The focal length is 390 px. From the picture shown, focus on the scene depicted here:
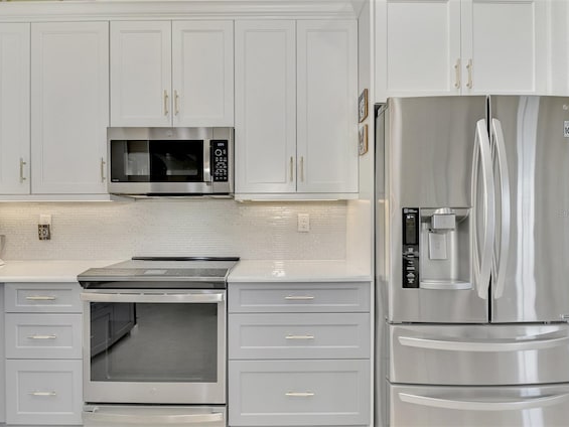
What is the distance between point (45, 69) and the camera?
2.30 metres

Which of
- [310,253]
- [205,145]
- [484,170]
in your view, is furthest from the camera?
[310,253]

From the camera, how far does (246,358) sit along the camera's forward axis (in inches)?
79.0

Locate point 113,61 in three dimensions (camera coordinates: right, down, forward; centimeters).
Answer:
(-102, -90, 231)

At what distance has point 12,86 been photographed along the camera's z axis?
230 centimetres

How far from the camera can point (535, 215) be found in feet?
6.02

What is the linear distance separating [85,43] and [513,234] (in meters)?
2.54

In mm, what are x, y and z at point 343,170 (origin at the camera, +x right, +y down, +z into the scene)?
(351, -254, 2344)

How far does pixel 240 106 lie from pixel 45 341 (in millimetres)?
1657

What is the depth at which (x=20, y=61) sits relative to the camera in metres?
2.30

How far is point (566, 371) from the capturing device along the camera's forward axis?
1.88 metres

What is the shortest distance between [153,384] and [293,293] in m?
0.85

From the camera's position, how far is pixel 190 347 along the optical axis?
2014mm

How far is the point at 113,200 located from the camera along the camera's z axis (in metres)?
2.41

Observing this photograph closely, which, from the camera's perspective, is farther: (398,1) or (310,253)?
(310,253)

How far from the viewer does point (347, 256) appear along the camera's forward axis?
2.63m

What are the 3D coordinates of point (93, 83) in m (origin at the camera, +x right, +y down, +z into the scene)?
(-1.14, -0.78, 2.31)

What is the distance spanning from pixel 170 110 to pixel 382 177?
1290 millimetres

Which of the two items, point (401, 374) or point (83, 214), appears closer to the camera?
point (401, 374)

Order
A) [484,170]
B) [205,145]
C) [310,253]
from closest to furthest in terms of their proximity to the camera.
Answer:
[484,170]
[205,145]
[310,253]

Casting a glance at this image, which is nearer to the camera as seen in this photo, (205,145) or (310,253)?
(205,145)

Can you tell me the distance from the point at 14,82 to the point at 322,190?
76.7 inches

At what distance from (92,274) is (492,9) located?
8.19 feet
